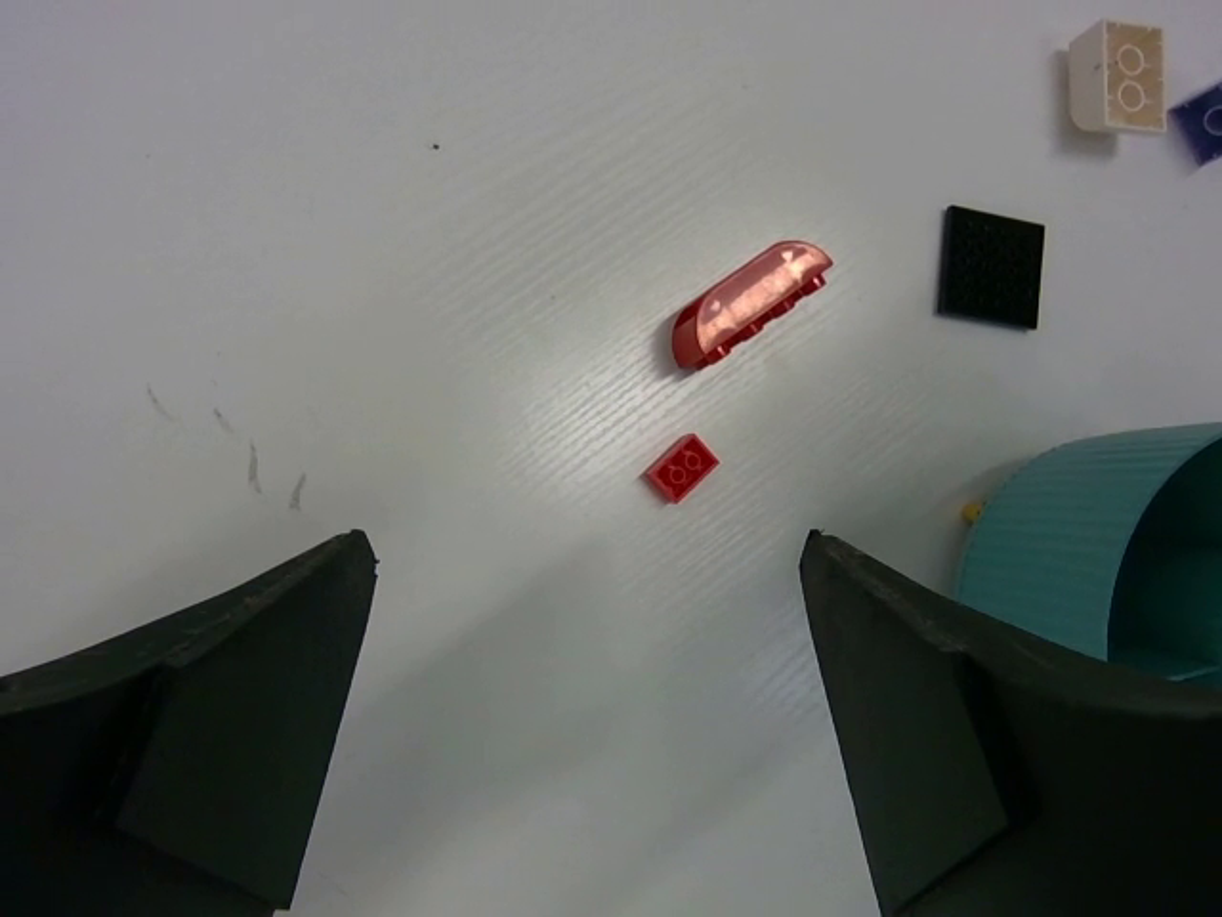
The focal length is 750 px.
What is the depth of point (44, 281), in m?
0.255
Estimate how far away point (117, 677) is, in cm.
7.9
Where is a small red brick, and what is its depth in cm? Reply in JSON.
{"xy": [682, 467], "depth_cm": 29.1}
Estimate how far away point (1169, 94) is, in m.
0.352
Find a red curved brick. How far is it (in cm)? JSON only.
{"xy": [753, 304], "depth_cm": 27.5}
